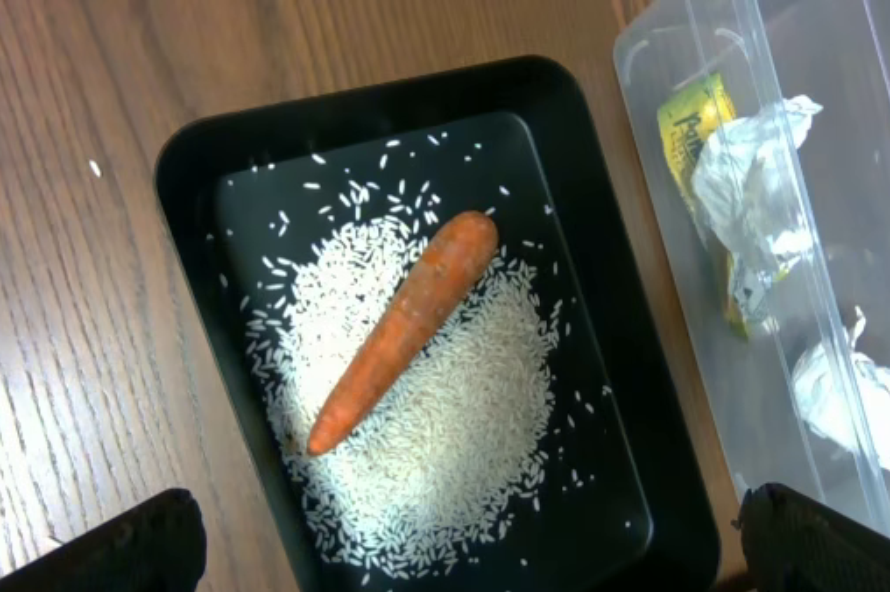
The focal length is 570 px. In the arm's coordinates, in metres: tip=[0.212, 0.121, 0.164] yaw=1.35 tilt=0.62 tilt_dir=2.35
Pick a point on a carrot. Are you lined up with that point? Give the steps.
Carrot: at (447, 272)
Going straight down, the gripper lands at: (331, 414)
Error right in the picture: about 0.047 m
Error up in the picture: about 0.062 m
Picture right, in the arm's axes = (cos(yaw), sin(yaw)) = (cos(1.35), sin(1.35)) = (0.219, 0.976)
Picture up, in the arm's axes = (-sin(yaw), cos(yaw)) = (-0.976, 0.219)
Move = error right * picture right + error up * picture up = 0.047 * (0.219, 0.976) + 0.062 * (-0.976, 0.219) = (-0.050, 0.059) m
Goal = tip + move = (0.212, 0.121) + (-0.050, 0.059) = (0.162, 0.180) m
Distance to move = sqrt((-0.050)^2 + 0.059^2) = 0.077 m
Lined up (within 0.02 m)? 0.077 >= 0.02, so no
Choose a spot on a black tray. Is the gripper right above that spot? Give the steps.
Black tray: at (617, 542)
Going straight down, the gripper lands at: (331, 414)
Error right in the picture: about 0.153 m
Error up in the picture: about -0.075 m
Picture right, in the arm's axes = (cos(yaw), sin(yaw)) = (cos(1.35), sin(1.35)) = (0.219, 0.976)
Picture up, in the arm's axes = (-sin(yaw), cos(yaw)) = (-0.976, 0.219)
Move = error right * picture right + error up * picture up = 0.153 * (0.219, 0.976) + (-0.075) * (-0.976, 0.219) = (0.107, 0.133) m
Goal = tip + move = (0.212, 0.121) + (0.107, 0.133) = (0.319, 0.254) m
Distance to move = sqrt(0.107^2 + 0.133^2) = 0.171 m
Lined up (within 0.02 m)? 0.171 >= 0.02, so no
